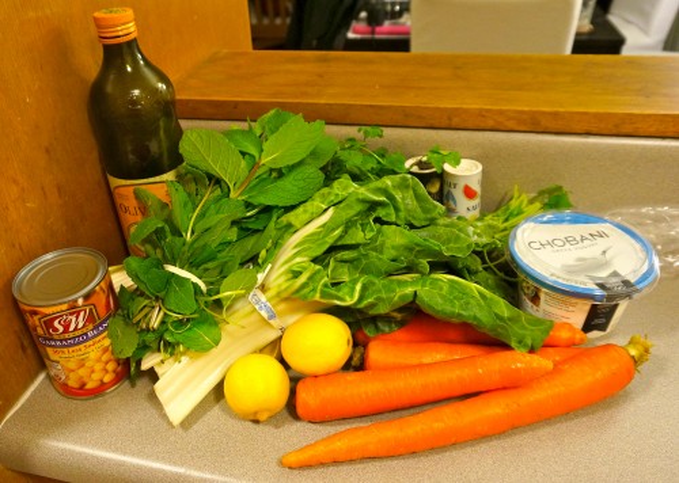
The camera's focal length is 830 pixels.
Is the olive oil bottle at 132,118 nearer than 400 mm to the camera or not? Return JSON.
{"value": false}
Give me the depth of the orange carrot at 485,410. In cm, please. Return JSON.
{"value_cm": 63.9}
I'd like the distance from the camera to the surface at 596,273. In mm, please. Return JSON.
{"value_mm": 671}
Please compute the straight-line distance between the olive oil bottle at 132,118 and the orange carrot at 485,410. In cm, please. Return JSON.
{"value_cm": 37.3}
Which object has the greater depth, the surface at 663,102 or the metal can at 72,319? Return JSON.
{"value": "surface at 663,102"}
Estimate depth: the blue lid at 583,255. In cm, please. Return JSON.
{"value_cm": 68.8}
